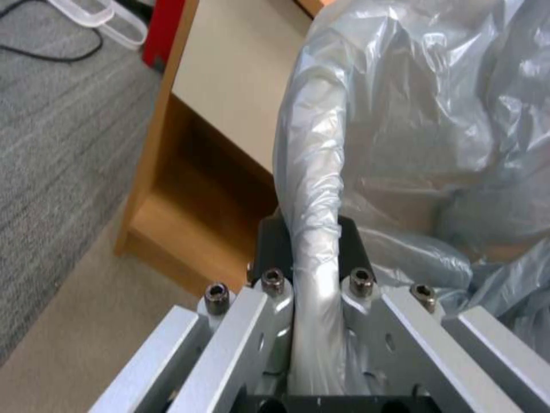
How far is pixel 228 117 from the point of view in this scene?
34.7 cm

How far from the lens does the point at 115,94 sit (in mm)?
685

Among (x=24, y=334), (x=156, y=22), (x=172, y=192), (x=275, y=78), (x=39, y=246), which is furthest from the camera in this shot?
(x=156, y=22)

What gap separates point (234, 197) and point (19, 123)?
1.348ft

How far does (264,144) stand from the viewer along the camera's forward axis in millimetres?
356

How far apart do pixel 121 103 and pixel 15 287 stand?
0.406 meters

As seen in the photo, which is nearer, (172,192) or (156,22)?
(172,192)

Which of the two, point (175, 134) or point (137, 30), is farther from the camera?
point (137, 30)

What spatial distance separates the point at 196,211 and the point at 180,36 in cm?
28.7

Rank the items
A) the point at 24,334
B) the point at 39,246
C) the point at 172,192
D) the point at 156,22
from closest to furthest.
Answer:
1. the point at 24,334
2. the point at 39,246
3. the point at 172,192
4. the point at 156,22

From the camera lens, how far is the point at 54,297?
1.328 ft

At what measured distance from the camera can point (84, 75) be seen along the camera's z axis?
656 millimetres

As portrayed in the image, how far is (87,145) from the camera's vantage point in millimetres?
567

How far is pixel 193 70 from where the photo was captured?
0.326m

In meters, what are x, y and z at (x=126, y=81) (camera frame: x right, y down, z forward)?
(-0.393, -0.250, 0.734)

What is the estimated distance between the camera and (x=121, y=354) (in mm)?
417

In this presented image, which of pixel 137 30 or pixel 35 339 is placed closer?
pixel 35 339

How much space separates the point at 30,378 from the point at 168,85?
325 millimetres

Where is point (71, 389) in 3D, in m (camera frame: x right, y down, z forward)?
(-0.268, 0.181, 0.364)

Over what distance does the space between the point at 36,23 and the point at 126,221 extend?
50.5 cm

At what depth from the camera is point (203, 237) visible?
1.740ft

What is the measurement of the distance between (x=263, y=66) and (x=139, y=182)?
233 millimetres

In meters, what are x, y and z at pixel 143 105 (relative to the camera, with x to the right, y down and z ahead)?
(-0.344, -0.199, 0.725)
